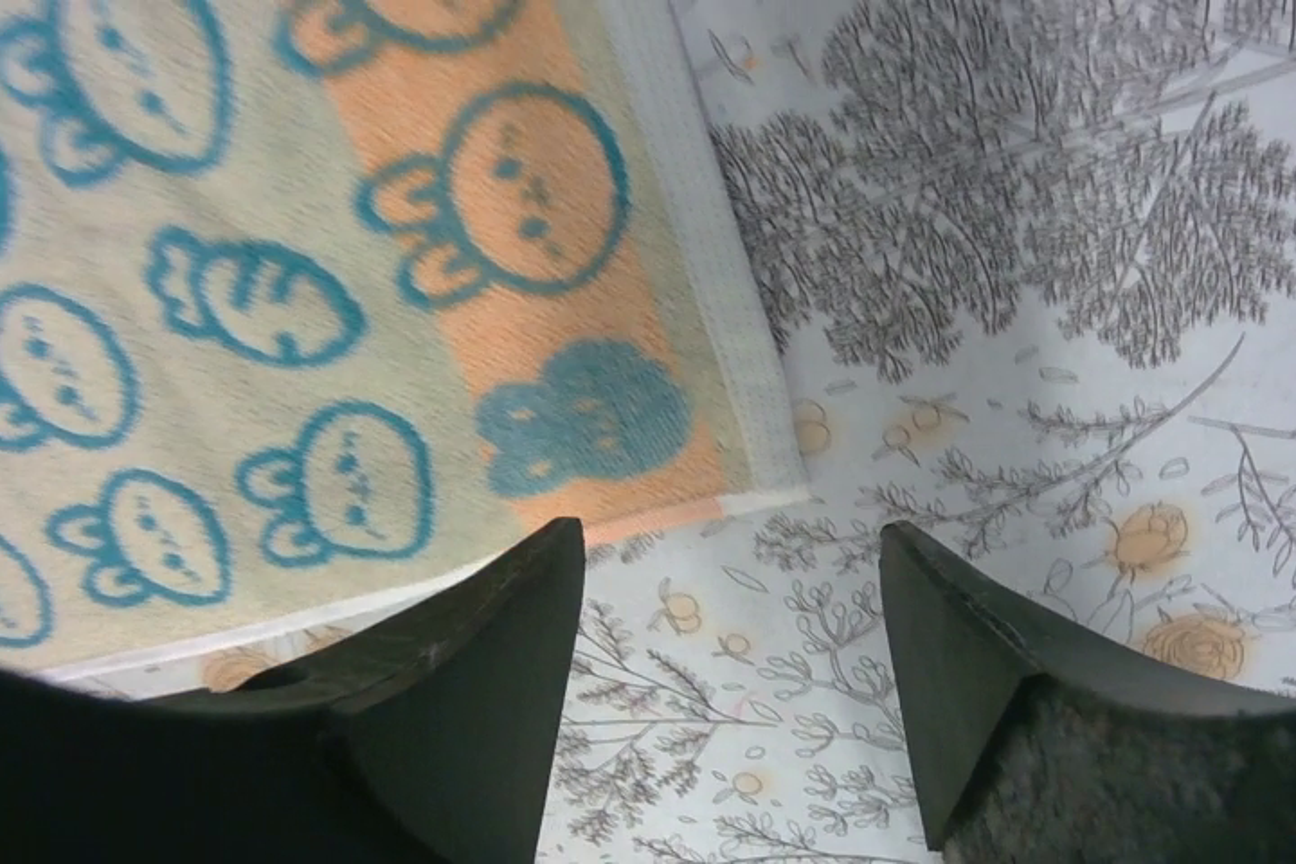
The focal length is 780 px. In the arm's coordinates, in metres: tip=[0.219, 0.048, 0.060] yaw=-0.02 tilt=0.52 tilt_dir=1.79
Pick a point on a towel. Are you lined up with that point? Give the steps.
Towel: pixel (369, 333)
Spot straight below the gripper: (764, 421)
Offset right in the image ≈ -0.108 m
Offset up in the image ≈ 0.020 m
Image right, in the arm's axes = (cos(yaw), sin(yaw)) = (cos(-0.02), sin(-0.02)) = (1.000, -0.020)
Image up, in the arm's axes = (-sin(yaw), cos(yaw)) = (0.020, 1.000)
Move = offset right · image right + offset up · image up = -0.108 · (1.000, -0.020) + 0.020 · (0.020, 1.000) = (-0.108, 0.022) m
Goal = tip + move = (0.219, 0.048) + (-0.108, 0.022) = (0.111, 0.070) m
Distance to move = √((-0.108)² + 0.022²) = 0.110 m
Lined up (within 0.02 m)? 0.110 ≥ 0.02, so no
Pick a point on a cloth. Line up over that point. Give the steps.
Cloth: pixel (729, 755)
Spot straight below the gripper: (764, 421)
Offset right in the image ≈ -0.010 m
Offset up in the image ≈ -0.115 m
Image right, in the arm's axes = (cos(yaw), sin(yaw)) = (cos(-0.02), sin(-0.02)) = (1.000, -0.020)
Image up, in the arm's axes = (-sin(yaw), cos(yaw)) = (0.020, 1.000)
Move = offset right · image right + offset up · image up = -0.010 · (1.000, -0.020) + (-0.115) · (0.020, 1.000) = (-0.012, -0.115) m
Goal = tip + move = (0.219, 0.048) + (-0.012, -0.115) = (0.207, -0.067) m
Distance to move = √((-0.012)² + (-0.115)²) = 0.116 m
Already lined up (within 0.02 m)? 0.116 ≥ 0.02, so no
